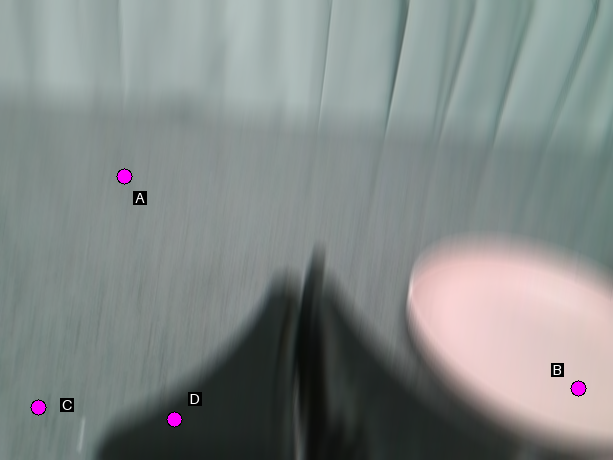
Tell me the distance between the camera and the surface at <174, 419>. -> 0.060 meters.
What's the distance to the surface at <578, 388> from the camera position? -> 0.327 meters.
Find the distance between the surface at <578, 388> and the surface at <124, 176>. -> 0.488 meters.
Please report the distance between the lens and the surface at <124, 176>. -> 0.552 meters.
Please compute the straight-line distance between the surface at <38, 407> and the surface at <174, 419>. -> 0.280 meters.
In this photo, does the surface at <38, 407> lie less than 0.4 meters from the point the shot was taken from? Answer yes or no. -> Yes.
